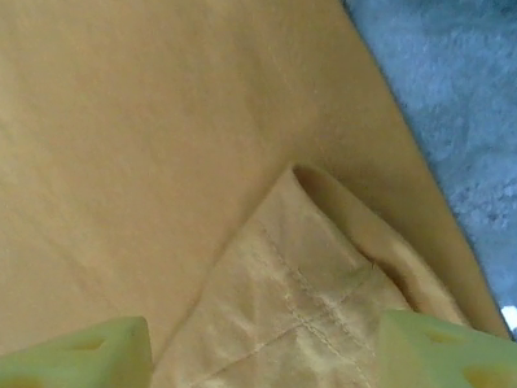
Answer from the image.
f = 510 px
Give the distance from the end effector fingertips to the fabric at <99, 35>. [millimeters]
approximately 99 millimetres

